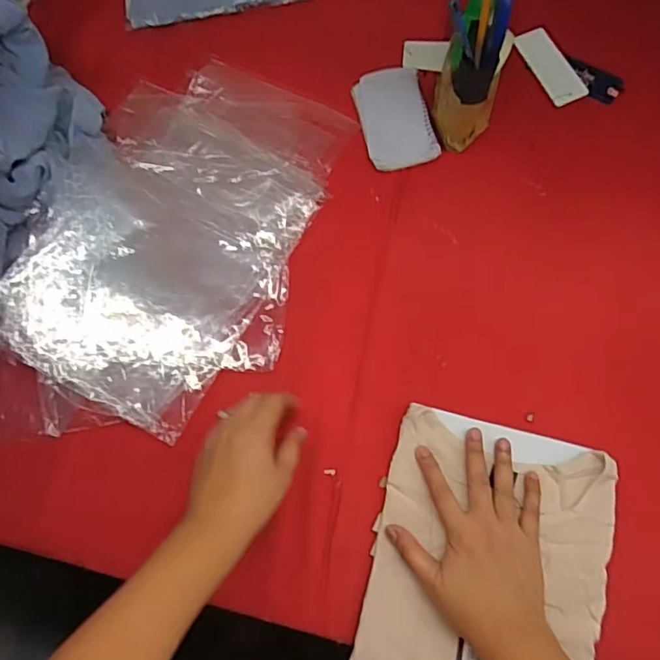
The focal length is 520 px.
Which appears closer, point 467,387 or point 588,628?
point 588,628

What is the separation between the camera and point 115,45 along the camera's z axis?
0.736 m

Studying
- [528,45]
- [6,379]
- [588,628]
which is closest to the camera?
[588,628]

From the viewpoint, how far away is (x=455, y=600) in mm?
460

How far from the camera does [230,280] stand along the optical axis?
61.2 cm

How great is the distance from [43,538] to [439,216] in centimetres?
57.2

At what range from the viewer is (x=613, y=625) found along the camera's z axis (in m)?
0.543

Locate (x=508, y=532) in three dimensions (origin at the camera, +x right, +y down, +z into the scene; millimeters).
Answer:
(165, 187, 482)

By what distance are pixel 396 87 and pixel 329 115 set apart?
95 millimetres

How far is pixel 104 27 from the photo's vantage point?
743 millimetres

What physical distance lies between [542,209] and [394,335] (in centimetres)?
24.3

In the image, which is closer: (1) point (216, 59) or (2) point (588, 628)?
(2) point (588, 628)

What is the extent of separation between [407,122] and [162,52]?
0.360 meters

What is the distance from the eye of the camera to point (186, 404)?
1.855ft

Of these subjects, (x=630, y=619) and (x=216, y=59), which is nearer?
(x=630, y=619)

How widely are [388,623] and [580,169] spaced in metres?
0.565

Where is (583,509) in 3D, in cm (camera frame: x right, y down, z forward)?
(24.5, 17.3, 50.4)

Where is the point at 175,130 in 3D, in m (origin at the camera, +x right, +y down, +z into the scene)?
(-0.201, -0.259, 0.677)

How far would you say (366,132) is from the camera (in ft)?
2.190

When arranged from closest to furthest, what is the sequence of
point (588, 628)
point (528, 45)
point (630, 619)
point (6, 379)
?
1. point (588, 628)
2. point (630, 619)
3. point (6, 379)
4. point (528, 45)

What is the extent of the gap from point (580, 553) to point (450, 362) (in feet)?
0.730

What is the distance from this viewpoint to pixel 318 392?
0.570 m

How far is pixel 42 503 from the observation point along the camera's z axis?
22.17 inches
